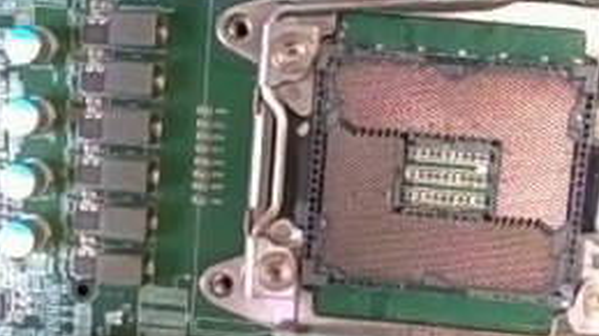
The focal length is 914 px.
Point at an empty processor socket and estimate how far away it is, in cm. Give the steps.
Pixel: (436, 163)
Endpoints: (315, 166), (583, 185)
Size in the image = sqrt((583 - 315)**2 + (185 - 166)**2) = 269 px
True size ~ 5.7 cm
Distance from the camera = focal length * true size / size in the image = 914 * 5.7 / 269 = 19.4 cm
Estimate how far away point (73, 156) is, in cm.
20.2
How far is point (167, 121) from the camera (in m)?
0.199
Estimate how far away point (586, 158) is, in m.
0.191
